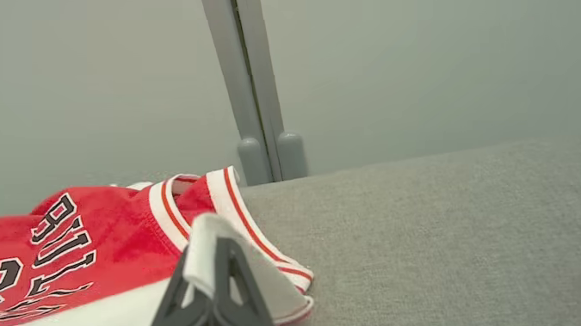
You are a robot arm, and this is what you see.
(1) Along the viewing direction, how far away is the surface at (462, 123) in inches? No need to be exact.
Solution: approximately 28 inches
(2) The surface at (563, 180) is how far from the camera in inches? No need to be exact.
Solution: approximately 13 inches
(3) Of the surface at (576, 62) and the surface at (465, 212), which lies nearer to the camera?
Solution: the surface at (465, 212)
